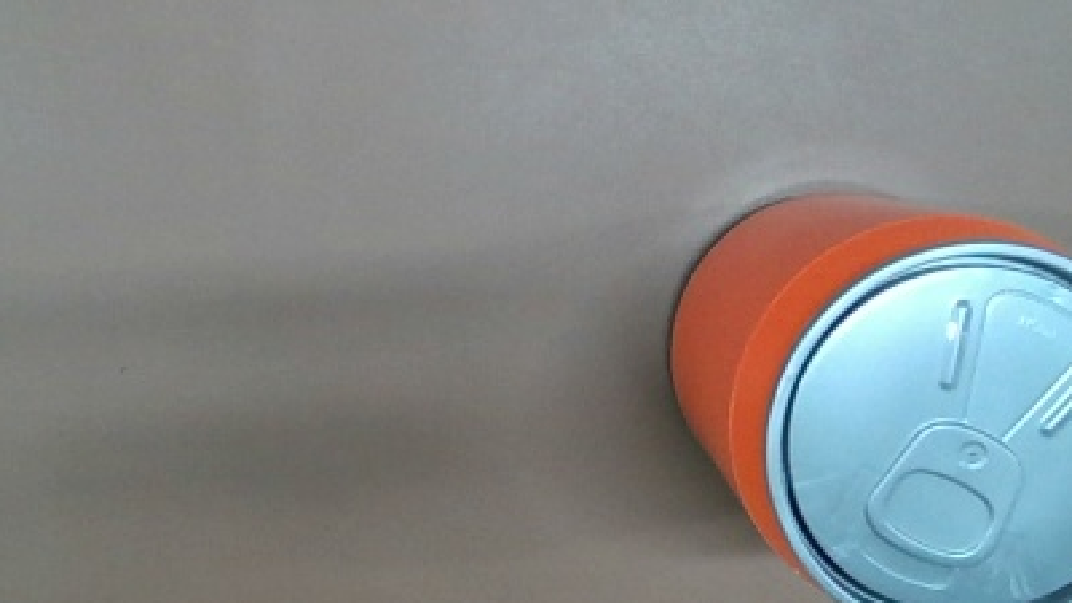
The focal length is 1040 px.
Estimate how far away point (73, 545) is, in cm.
65.0
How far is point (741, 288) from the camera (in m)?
0.500
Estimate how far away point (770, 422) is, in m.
0.416
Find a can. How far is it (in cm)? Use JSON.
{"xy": [933, 406], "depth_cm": 41.1}
